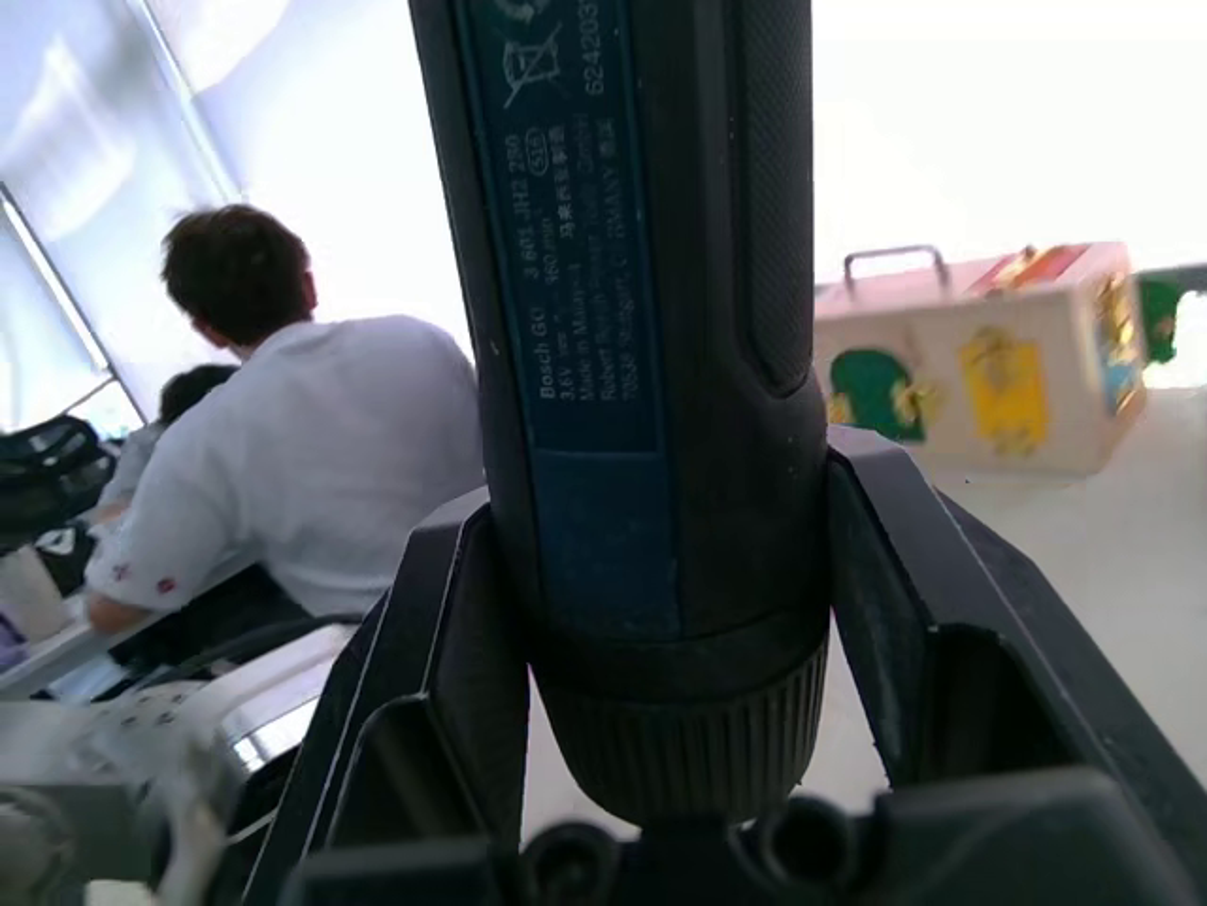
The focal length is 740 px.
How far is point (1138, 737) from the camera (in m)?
0.055
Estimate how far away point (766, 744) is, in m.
0.085
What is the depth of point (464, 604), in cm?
7.0
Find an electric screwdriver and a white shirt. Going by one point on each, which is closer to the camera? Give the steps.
Electric screwdriver: at (627, 140), depth ≈ 5.8 cm
White shirt: at (308, 467), depth ≈ 100.0 cm
Depths: 5.8 < 100.0
Closer to the camera: electric screwdriver
